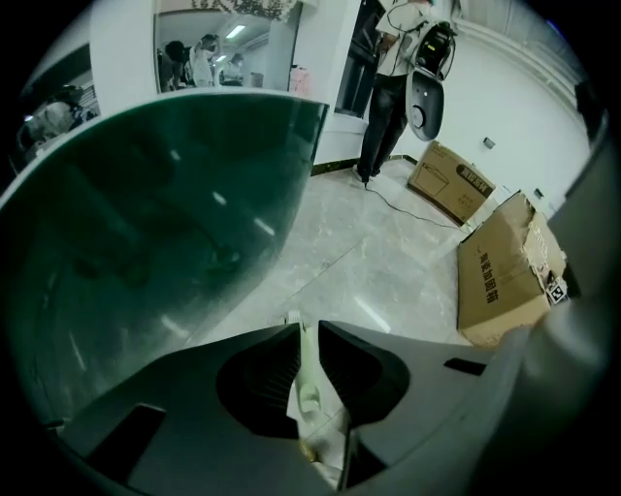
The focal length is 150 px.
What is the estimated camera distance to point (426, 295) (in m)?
0.594

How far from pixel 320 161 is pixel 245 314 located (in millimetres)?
1061

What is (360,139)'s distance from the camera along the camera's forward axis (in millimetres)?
1070

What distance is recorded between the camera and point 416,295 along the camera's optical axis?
0.588m

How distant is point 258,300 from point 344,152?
1247 millimetres

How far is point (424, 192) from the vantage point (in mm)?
1198

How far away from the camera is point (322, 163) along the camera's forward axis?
101.0 centimetres

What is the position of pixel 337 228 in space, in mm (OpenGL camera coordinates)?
(142, 108, -752)

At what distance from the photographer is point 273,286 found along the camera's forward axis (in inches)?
20.53

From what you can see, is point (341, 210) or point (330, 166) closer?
point (341, 210)

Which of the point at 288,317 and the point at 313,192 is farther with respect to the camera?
the point at 313,192

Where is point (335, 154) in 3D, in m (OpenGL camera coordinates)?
(0.199, 0.743, -1.028)

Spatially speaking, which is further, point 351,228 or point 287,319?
point 351,228

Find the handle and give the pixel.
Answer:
[307, 367]

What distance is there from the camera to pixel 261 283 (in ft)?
1.702

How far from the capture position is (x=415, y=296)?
58.4cm

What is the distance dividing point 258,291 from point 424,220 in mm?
1269

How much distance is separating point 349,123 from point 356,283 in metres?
1.113
